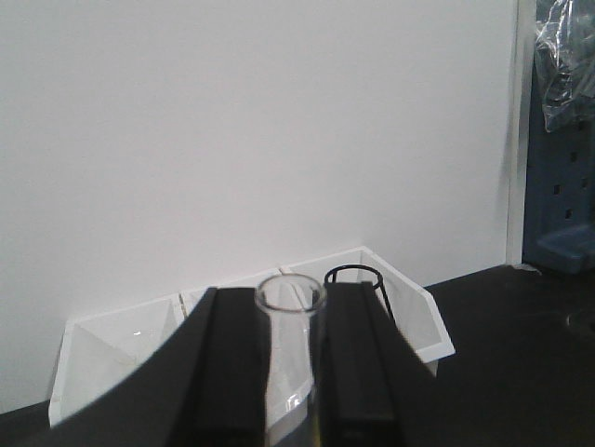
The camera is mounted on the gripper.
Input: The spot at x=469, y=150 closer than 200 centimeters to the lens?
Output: Yes.
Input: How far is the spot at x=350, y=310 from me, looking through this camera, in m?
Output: 0.100 meters.
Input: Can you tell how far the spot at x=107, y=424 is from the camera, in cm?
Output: 6.4 centimeters.
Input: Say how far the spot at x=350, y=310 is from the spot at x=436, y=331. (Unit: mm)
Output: 543 millimeters.
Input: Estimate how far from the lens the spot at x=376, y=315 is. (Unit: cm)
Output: 9.9 centimeters.
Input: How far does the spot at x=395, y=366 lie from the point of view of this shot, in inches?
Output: 3.2 inches.
